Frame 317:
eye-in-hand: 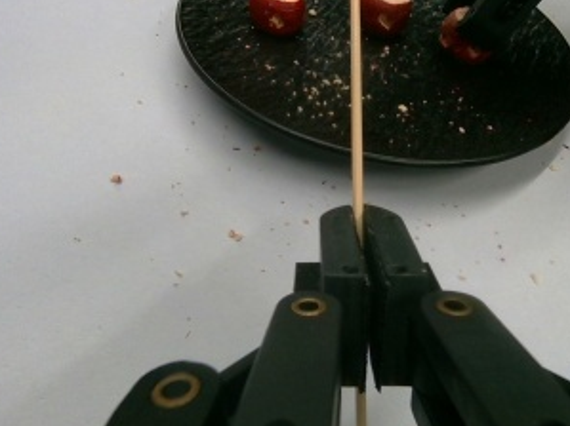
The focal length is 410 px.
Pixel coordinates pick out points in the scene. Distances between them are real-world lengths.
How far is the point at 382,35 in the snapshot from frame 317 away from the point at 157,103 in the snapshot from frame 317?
0.127 m
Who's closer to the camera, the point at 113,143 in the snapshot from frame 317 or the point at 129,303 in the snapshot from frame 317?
The point at 129,303 in the snapshot from frame 317
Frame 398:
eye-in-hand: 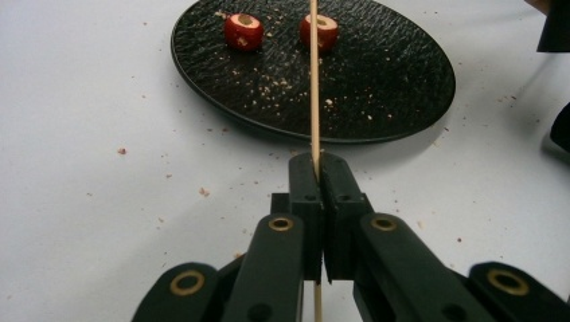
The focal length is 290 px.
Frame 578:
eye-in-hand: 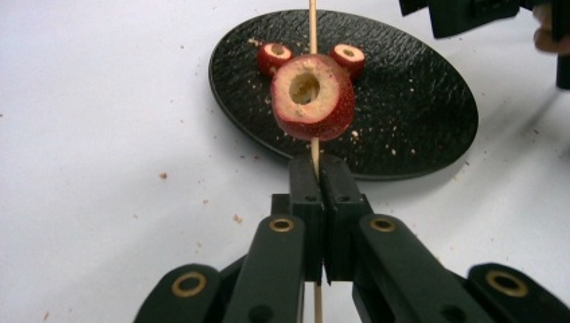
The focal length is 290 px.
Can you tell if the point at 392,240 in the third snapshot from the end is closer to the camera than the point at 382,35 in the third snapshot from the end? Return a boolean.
True
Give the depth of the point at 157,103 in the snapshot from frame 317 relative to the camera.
0.198 m
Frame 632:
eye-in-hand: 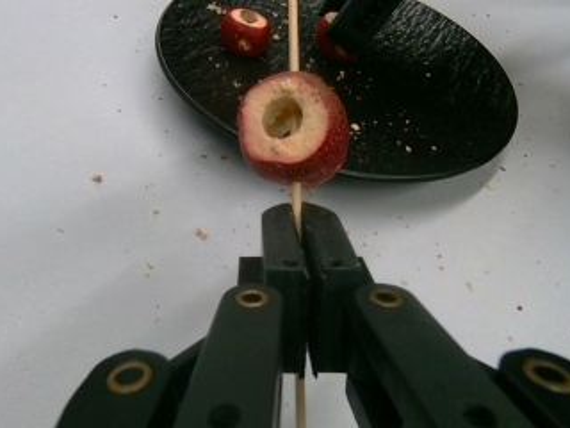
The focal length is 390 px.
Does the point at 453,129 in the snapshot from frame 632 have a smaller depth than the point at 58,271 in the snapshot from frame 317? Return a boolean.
False
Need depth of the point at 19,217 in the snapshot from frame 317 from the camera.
0.157 m
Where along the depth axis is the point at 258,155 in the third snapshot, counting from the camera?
0.197 m
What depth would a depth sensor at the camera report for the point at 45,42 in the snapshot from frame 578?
0.247 m
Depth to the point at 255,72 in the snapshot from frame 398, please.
0.206 m
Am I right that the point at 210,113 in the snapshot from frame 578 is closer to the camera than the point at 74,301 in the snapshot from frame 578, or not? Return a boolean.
False
